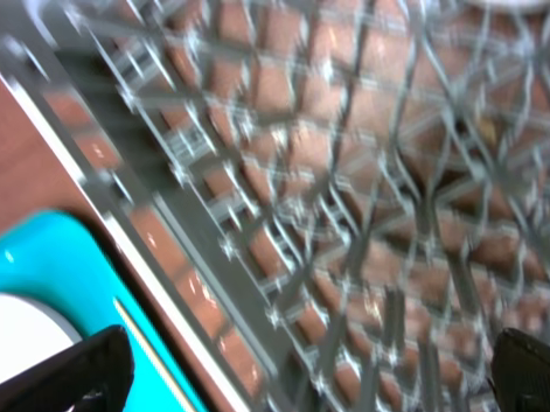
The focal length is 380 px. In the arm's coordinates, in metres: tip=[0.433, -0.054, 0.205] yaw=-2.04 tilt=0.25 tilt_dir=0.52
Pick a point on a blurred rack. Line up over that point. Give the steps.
Blurred rack: at (409, 175)
Where the gripper would land: (368, 181)
Offset right in the picture: about 0.028 m
Offset up in the picture: about 0.006 m
Picture right, in the arm's axes = (cos(yaw), sin(yaw)) = (cos(-2.04), sin(-2.04)) = (-0.452, -0.892)
Picture up, in the arm's axes = (-sin(yaw), cos(yaw)) = (0.892, -0.452)
Move = offset right * picture right + offset up * picture up = 0.028 * (-0.452, -0.892) + 0.006 * (0.892, -0.452) = (-0.007, -0.028) m
Goal = tip + move = (0.433, -0.054) + (-0.007, -0.028) = (0.426, -0.082) m
Length of the move = sqrt((-0.007)^2 + (-0.028)^2) = 0.029 m
Lined up to begin with (within 0.02 m)? 0.029 >= 0.02, so no
